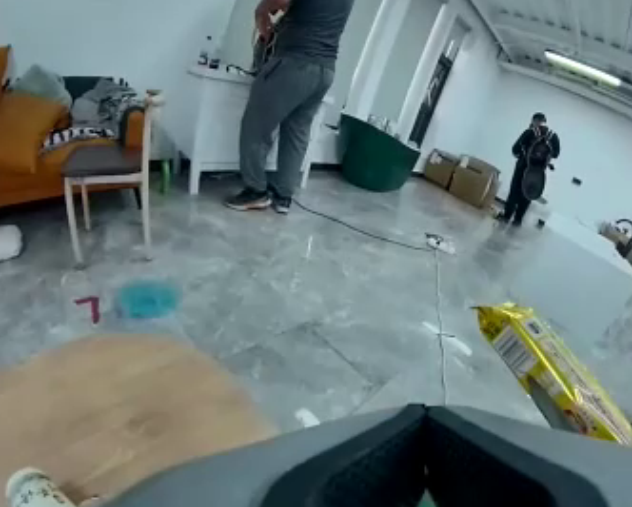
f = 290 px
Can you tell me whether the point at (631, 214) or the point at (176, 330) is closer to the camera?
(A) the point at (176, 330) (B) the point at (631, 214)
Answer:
(A)
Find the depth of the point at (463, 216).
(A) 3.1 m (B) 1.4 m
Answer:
(A)
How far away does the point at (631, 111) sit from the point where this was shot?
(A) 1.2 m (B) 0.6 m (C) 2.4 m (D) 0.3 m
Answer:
(C)
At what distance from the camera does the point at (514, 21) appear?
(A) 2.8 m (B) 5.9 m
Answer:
(A)
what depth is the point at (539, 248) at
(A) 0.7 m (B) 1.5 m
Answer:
(B)
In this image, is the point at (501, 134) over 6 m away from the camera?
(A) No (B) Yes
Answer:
(A)
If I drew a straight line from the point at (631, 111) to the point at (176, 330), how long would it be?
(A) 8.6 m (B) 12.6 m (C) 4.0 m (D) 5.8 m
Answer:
(D)
